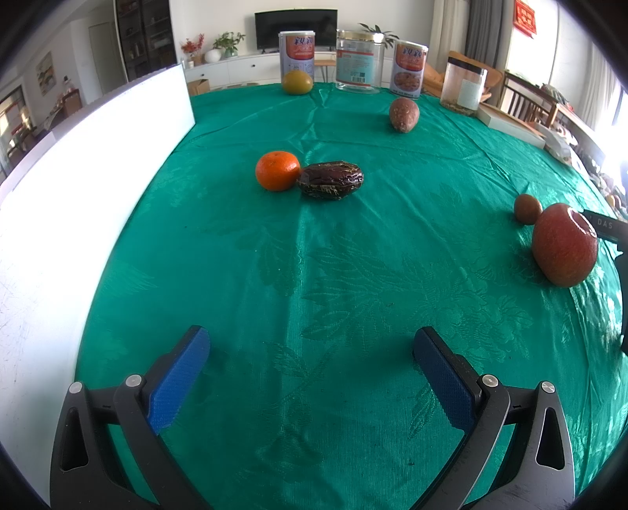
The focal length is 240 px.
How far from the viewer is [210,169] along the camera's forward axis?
184 millimetres

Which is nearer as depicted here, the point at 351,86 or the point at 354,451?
the point at 354,451

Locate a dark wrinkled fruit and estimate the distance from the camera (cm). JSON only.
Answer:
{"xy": [331, 179], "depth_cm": 13.9}

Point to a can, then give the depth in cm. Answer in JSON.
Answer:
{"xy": [296, 53], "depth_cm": 27.9}

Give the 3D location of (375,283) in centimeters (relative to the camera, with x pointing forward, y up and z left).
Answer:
(11.9, -1.2, -3.2)

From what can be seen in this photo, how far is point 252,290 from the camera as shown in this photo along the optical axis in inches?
4.60

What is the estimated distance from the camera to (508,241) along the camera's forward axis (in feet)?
0.45

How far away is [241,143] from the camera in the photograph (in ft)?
0.69

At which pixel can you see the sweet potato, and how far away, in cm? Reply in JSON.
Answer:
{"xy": [403, 114], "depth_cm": 21.3}

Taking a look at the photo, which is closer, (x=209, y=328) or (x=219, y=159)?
(x=209, y=328)

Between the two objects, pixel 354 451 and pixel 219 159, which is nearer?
pixel 354 451

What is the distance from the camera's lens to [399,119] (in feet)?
0.70

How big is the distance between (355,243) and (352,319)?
0.04 metres

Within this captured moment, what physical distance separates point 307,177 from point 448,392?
13.3 centimetres

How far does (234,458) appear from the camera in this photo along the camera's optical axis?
0.227 ft

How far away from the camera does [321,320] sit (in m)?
0.11

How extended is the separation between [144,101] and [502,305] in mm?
310

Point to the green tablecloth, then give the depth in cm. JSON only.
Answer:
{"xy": [353, 275], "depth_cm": 12.2}

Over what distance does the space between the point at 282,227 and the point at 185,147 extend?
174 millimetres

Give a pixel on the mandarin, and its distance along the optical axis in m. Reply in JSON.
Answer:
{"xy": [278, 171], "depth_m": 0.149}

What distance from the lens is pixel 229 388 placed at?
0.09 meters

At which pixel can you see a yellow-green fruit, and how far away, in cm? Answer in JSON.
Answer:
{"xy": [297, 81], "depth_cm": 29.1}

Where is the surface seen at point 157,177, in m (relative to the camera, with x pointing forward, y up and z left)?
(0.183, 0.077, 0.144)
